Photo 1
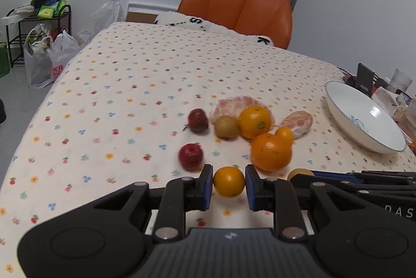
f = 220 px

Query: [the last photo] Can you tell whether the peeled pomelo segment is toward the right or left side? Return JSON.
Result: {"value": "right"}
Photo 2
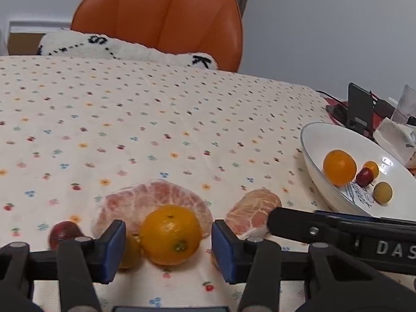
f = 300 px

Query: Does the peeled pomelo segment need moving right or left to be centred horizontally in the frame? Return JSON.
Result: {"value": "right"}
